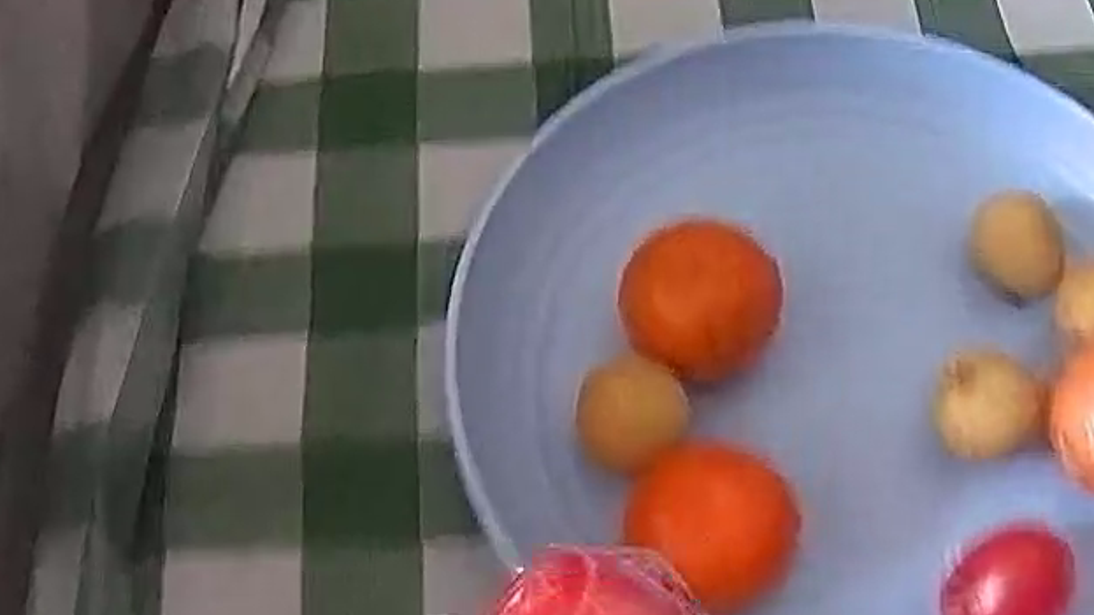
To get the light blue plate located at x=854, y=151 more centred, should the arm rotate the camera a bit right?
yes
Which half of the picture would contain the part of the light blue plate located at x=854, y=151, right or left, after a flip that keeps the left and right edges where they are?
right
